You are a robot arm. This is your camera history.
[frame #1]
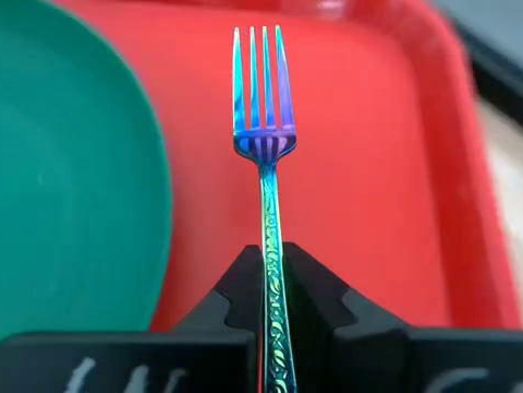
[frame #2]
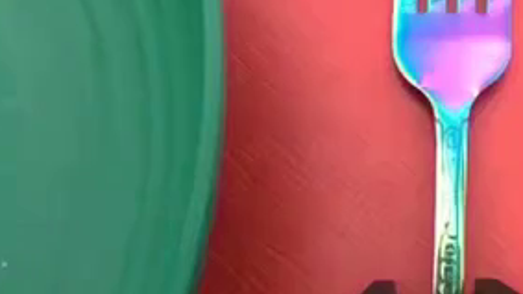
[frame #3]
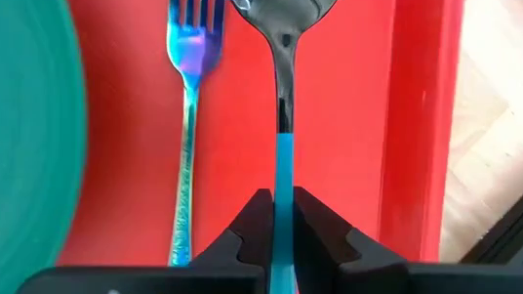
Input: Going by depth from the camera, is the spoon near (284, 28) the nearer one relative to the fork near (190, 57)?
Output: yes
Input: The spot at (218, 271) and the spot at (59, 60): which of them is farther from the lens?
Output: the spot at (59, 60)
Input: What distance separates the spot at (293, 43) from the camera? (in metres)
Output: 0.087 m
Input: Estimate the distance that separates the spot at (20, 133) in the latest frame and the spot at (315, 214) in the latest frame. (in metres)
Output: 0.135 m
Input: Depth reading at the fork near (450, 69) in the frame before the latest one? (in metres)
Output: 0.115 m
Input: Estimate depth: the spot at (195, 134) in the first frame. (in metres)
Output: 0.188 m
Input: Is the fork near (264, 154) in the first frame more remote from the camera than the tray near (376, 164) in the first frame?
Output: no
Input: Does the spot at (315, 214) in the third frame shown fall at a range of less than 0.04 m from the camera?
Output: no
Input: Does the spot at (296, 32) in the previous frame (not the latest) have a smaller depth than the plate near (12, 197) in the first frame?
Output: yes
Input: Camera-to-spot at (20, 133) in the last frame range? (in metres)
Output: 0.134 m
